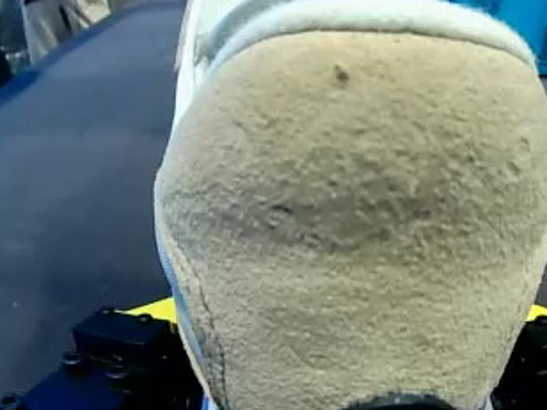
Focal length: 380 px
Q1. Tell me the distance from the viewpoint to the point at x=356, y=357.
1) 3.4 centimeters
2) 5.7 centimeters
3) 2.0 centimeters
A1. 2) 5.7 centimeters

Q2. depth from camera for the point at x=70, y=279
1) 38.1 centimeters
2) 24.8 centimeters
3) 16.1 centimeters
A2. 3) 16.1 centimeters

Q3. Tell me the distance from the camera to the point at x=327, y=361.
1) 5.8 centimeters
2) 9.1 centimeters
A3. 1) 5.8 centimeters

Q4. What's the distance to the point at x=103, y=284 from the camera position?
1) 7.6 centimeters
2) 1.7 centimeters
3) 15.9 centimeters
4) 3.6 centimeters
A4. 3) 15.9 centimeters

Q5. How far does the camera sit from the point at x=103, y=148?
1) 48.7 centimeters
2) 24.7 centimeters
A5. 2) 24.7 centimeters

Q6. Find the distance between the point at x=139, y=197 and the camera.
1) 54.8 centimeters
2) 33.5 centimeters
3) 12.5 centimeters
4) 20.5 centimeters
A6. 4) 20.5 centimeters

Q7. What's the camera depth reading for the point at x=309, y=38?
1) 22.2 centimeters
2) 5.1 centimeters
3) 10.6 centimeters
4) 46.4 centimeters
A7. 2) 5.1 centimeters

Q8. Calculate the distance from the point at x=70, y=279 to the point at x=103, y=284.
1) 2.0 centimeters
2) 3.7 centimeters
A8. 1) 2.0 centimeters

